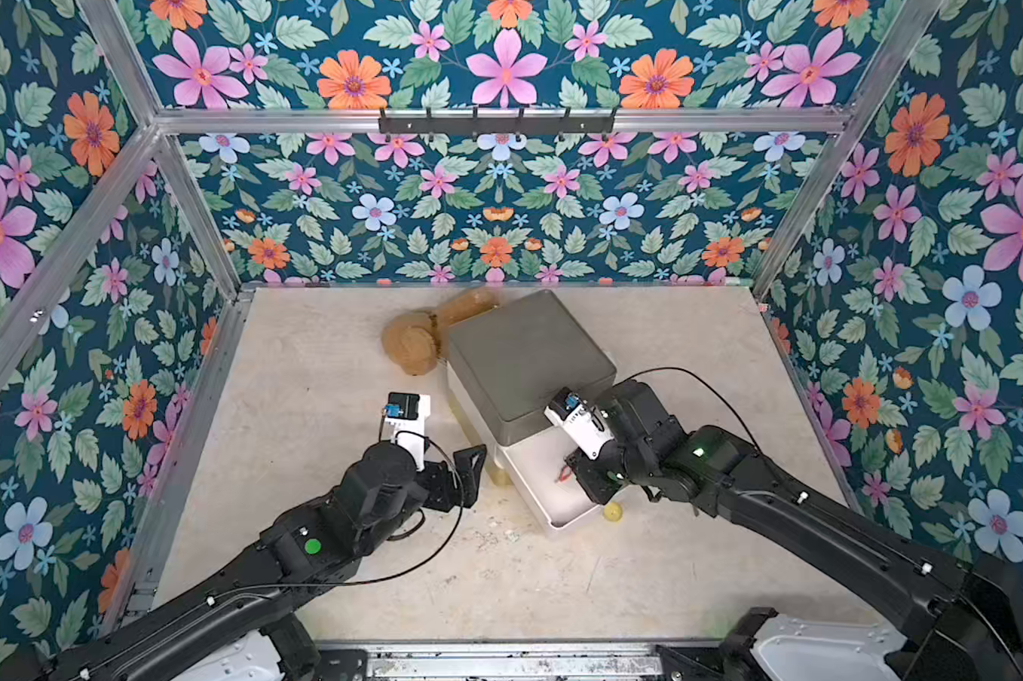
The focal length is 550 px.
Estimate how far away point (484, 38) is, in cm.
85.9
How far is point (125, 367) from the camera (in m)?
0.918
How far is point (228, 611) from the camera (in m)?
0.481
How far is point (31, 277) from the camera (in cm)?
70.5
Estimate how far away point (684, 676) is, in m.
0.745
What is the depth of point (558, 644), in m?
0.796
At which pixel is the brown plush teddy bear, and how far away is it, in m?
(417, 340), 0.993 m
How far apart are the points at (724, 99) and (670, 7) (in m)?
0.196
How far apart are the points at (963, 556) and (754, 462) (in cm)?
50.2
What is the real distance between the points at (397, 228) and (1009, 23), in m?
0.964
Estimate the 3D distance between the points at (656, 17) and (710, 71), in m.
0.140
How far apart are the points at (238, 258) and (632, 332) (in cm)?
86.8
